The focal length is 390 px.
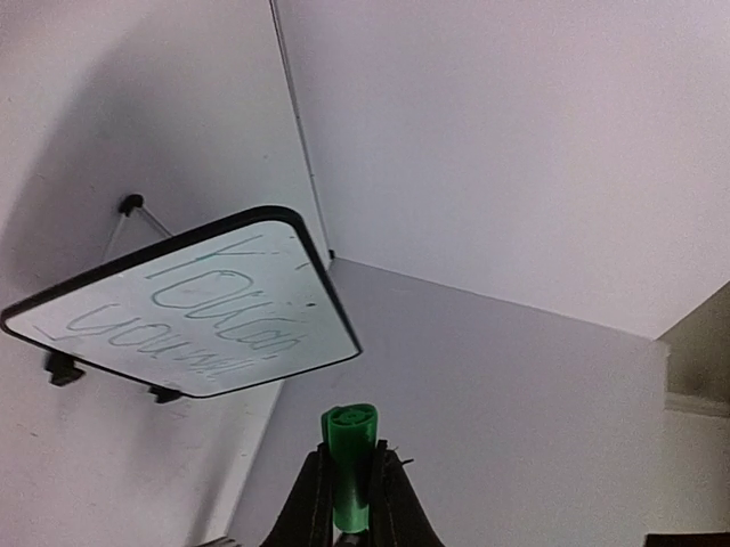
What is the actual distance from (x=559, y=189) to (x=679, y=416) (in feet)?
4.56

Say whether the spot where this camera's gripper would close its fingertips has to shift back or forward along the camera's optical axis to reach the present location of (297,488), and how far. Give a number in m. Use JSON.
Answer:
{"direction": "back", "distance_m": 0.022}

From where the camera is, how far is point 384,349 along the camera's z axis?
2.949 ft

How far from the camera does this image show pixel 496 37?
1.296ft

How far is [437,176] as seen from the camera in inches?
25.42

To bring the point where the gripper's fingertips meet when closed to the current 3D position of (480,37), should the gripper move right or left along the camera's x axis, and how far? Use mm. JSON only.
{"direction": "right", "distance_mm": 154}

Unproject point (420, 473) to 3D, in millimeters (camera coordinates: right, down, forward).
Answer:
(140, 446, 748)

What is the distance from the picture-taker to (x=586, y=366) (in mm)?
828

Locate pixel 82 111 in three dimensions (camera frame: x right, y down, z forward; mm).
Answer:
(-200, -114, 221)

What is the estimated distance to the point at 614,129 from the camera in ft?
1.41

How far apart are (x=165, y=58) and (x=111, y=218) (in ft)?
0.49

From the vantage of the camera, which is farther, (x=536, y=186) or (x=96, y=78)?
(x=536, y=186)

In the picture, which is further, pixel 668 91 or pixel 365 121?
pixel 365 121

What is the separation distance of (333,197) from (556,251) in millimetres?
467

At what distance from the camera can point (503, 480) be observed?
71.9 cm

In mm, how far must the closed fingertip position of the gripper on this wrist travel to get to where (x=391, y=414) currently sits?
782

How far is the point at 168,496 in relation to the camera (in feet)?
1.44

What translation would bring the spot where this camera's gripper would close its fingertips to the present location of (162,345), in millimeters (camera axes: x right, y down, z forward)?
(-147, 9, 173)

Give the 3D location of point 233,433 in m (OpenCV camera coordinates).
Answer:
(-0.218, 0.300, 0.629)

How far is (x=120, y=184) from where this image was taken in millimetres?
281

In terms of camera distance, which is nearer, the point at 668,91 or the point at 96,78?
the point at 96,78

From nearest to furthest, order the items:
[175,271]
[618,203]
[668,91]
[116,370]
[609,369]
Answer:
[175,271]
[116,370]
[668,91]
[618,203]
[609,369]

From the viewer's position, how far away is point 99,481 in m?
0.30

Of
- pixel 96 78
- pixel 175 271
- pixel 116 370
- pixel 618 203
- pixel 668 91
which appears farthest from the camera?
pixel 618 203

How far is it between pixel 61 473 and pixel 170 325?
0.688 ft

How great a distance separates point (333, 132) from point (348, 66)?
141 mm

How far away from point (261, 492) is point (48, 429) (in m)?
0.61
